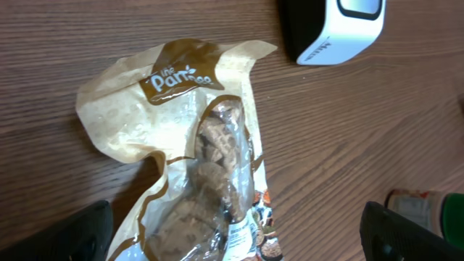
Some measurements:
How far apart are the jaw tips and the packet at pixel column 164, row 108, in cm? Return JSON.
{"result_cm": 9.9}
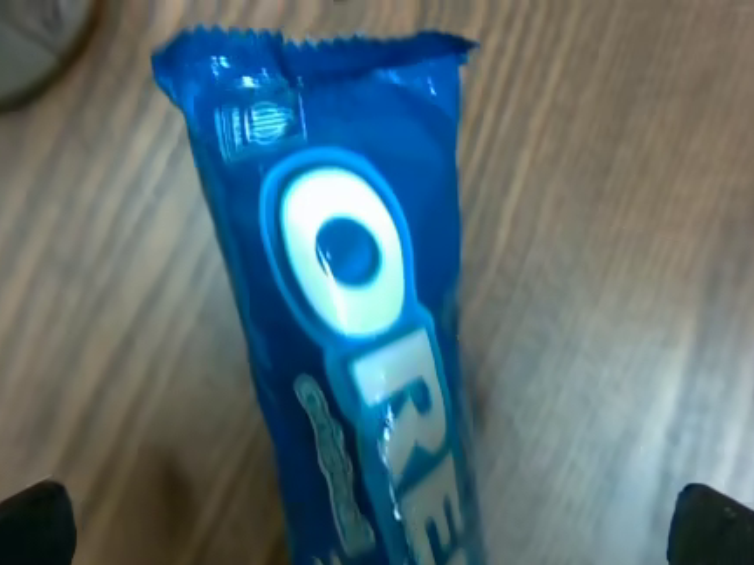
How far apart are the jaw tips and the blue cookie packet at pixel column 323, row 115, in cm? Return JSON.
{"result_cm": 6.8}
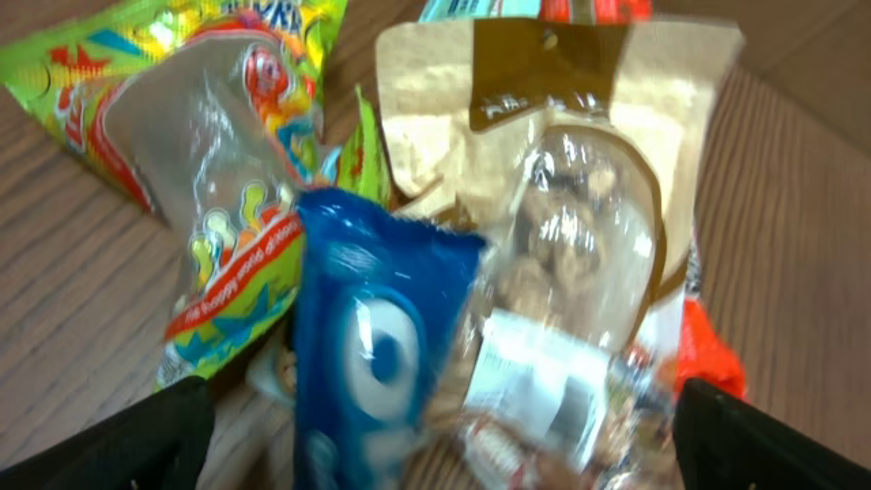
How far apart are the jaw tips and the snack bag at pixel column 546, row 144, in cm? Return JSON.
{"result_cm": 13.3}
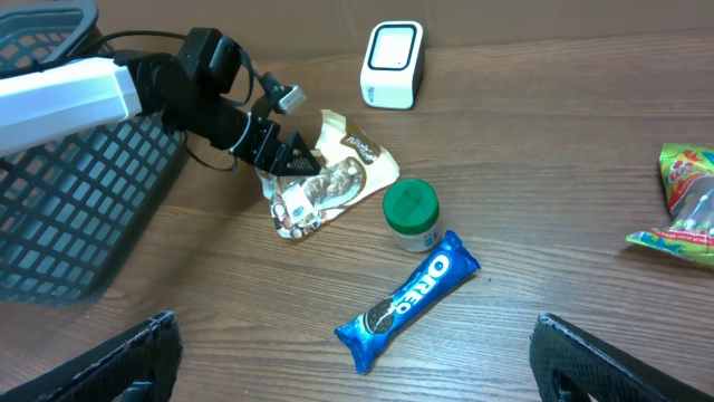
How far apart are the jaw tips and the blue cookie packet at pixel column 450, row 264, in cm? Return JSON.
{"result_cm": 35.2}
